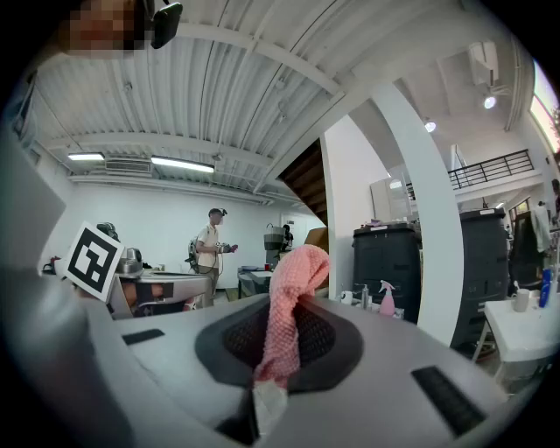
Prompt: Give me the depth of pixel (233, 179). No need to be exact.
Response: Around 336 centimetres.

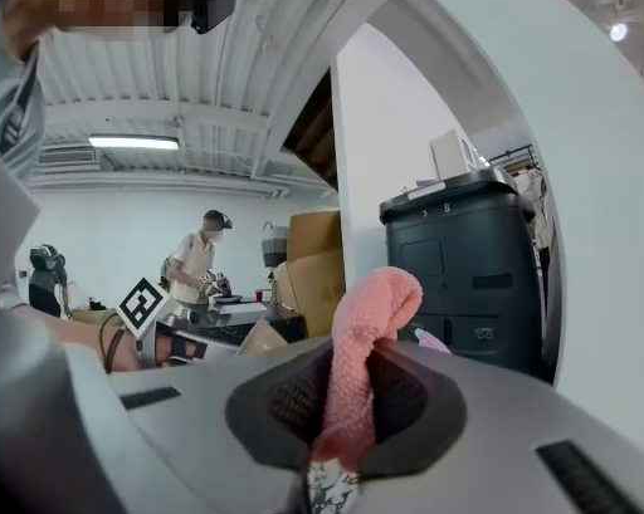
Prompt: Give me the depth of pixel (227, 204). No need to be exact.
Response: Around 340 centimetres.

